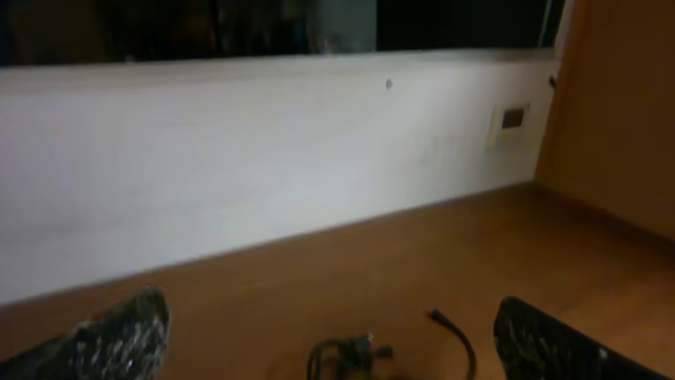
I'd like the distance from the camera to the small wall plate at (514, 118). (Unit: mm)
approximately 959 mm
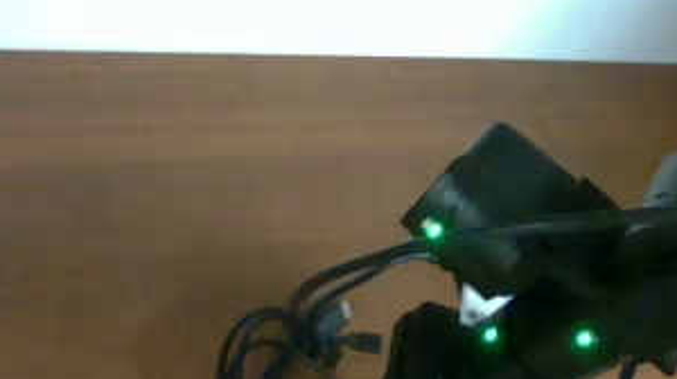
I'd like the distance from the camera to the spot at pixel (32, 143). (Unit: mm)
approximately 655 mm
